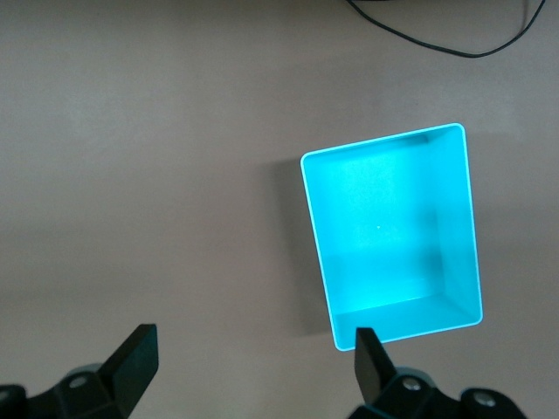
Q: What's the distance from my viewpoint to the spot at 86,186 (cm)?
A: It's roughly 58.4 centimetres from the lens.
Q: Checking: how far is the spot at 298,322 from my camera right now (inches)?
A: I'd say 25.0 inches.
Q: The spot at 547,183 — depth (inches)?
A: Close to 23.5 inches.
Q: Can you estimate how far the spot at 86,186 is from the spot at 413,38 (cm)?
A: About 60.8 centimetres.
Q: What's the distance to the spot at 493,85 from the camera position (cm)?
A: Close to 56.6 centimetres.
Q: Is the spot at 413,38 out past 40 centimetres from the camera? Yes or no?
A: yes
